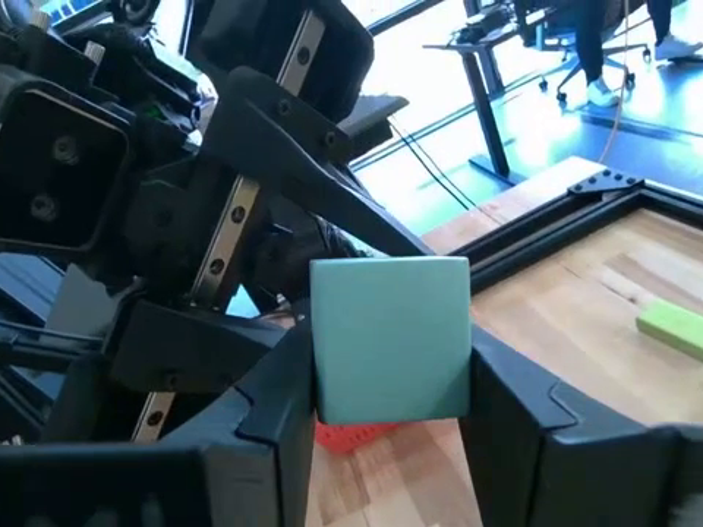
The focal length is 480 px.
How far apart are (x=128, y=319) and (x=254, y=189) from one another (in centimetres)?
5.9

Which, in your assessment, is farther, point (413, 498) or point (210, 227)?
point (413, 498)

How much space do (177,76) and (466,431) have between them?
0.222 m

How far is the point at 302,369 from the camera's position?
83 mm

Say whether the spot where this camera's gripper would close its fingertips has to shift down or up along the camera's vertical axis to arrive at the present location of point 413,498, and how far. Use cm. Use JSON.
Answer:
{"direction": "down", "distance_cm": 16.7}

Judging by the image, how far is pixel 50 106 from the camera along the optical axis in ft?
0.410

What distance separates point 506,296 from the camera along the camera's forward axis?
1.752ft

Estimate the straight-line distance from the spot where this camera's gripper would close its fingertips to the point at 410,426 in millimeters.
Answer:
356

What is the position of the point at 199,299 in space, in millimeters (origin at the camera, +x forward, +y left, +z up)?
(163, 52, -12)

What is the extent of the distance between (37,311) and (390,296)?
110.08 inches

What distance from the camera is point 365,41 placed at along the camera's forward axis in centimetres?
17.9

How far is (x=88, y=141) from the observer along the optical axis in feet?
0.453

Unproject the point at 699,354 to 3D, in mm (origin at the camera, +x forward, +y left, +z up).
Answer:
(376, -271, -71)

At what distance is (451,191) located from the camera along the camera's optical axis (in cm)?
280.2

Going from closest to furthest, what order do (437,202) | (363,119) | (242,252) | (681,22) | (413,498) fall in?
1. (242,252)
2. (413,498)
3. (363,119)
4. (437,202)
5. (681,22)

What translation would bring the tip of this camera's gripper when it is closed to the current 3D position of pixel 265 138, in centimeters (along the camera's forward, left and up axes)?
(3.3, 3.3, 5.6)

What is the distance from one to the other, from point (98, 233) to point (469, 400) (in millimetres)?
126

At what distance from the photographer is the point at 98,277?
15.7cm

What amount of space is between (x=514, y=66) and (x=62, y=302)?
137.05 inches

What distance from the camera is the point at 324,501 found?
408mm

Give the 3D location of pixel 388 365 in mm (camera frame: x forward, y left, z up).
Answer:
(89, -7, -19)

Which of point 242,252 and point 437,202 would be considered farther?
point 437,202

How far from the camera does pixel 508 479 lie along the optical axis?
2.88 inches

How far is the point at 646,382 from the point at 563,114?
3.155 metres

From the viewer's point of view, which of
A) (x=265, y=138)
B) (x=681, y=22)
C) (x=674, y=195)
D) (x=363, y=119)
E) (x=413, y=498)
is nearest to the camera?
(x=265, y=138)

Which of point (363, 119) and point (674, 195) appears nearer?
point (674, 195)

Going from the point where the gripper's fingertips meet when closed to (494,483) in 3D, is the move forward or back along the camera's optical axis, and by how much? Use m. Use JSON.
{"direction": "back", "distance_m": 0.031}
